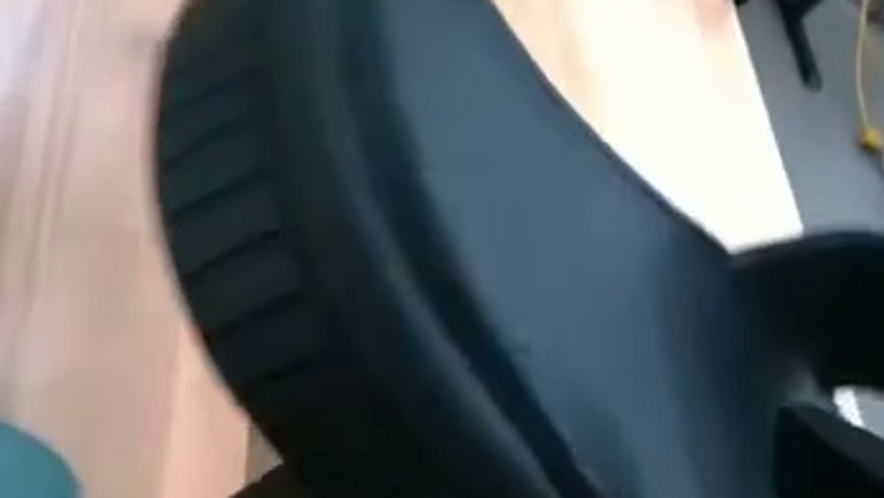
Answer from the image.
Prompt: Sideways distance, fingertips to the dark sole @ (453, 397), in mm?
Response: left: 16mm

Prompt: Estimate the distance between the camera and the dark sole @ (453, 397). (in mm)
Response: 68mm

